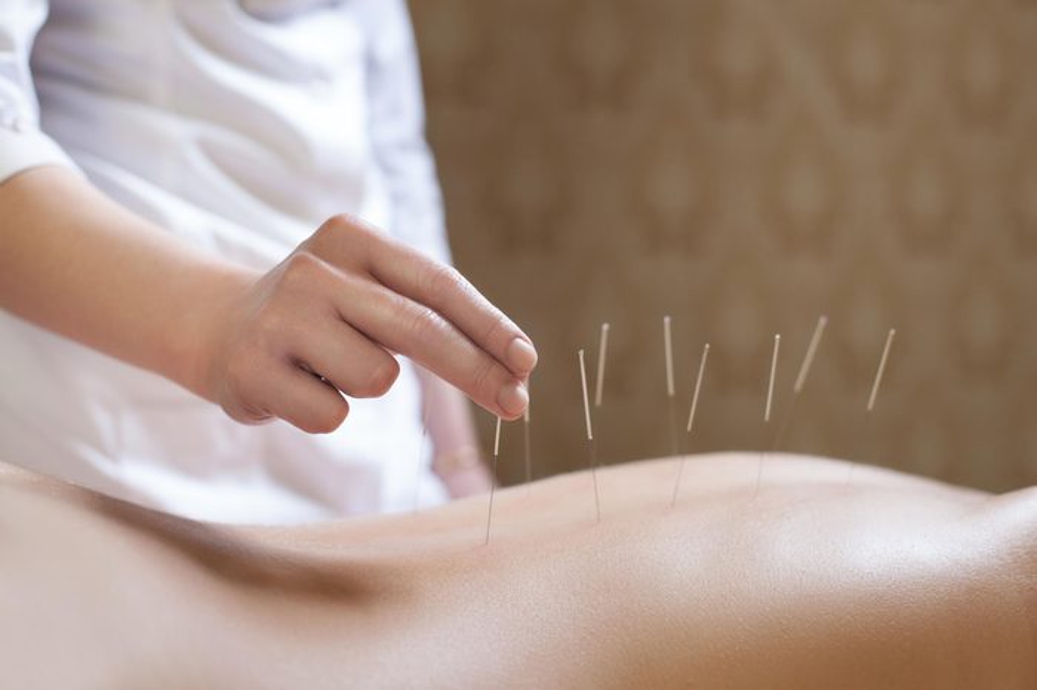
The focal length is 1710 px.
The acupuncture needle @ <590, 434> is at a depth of 0.455 m.
